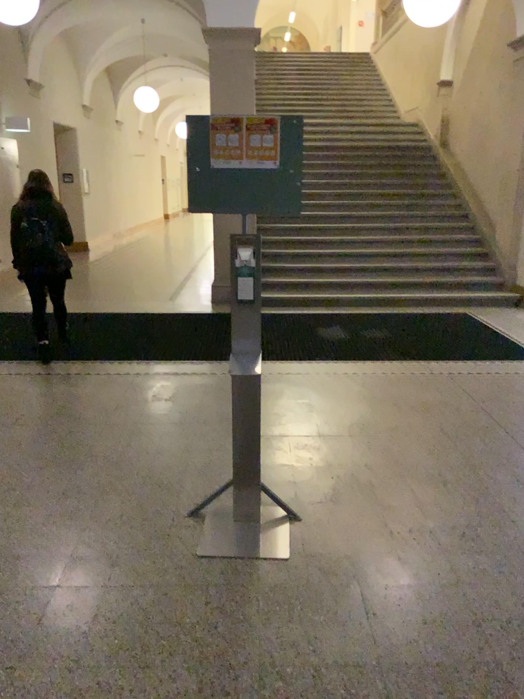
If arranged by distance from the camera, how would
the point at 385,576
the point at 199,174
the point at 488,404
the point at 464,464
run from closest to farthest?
the point at 385,576
the point at 199,174
the point at 464,464
the point at 488,404

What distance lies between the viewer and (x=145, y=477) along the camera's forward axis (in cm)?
314

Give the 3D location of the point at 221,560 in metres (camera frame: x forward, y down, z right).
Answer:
(2.44, 0.92, -0.17)

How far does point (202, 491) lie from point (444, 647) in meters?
1.41

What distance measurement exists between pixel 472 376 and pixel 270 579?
310cm

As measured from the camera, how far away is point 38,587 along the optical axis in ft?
7.46

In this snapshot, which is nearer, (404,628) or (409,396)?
(404,628)

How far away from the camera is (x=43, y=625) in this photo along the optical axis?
208 centimetres

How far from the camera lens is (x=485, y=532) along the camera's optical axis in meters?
2.64

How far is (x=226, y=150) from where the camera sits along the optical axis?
249 centimetres

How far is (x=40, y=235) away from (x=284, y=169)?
2.96 meters

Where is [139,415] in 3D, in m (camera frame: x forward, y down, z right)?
(3.98, 0.50, -0.84)

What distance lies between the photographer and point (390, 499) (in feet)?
9.59

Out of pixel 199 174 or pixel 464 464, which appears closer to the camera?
pixel 199 174

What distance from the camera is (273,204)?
250 cm

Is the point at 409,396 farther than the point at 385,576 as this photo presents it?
Yes

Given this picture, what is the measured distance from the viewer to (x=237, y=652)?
6.45ft

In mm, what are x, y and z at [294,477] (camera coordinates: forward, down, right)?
(3152, 741, 184)

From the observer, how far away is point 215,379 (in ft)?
15.4

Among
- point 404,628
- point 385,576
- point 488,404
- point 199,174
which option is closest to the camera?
point 404,628

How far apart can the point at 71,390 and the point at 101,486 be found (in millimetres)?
1553

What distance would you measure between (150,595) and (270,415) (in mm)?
1900

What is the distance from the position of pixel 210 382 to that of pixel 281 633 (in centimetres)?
273
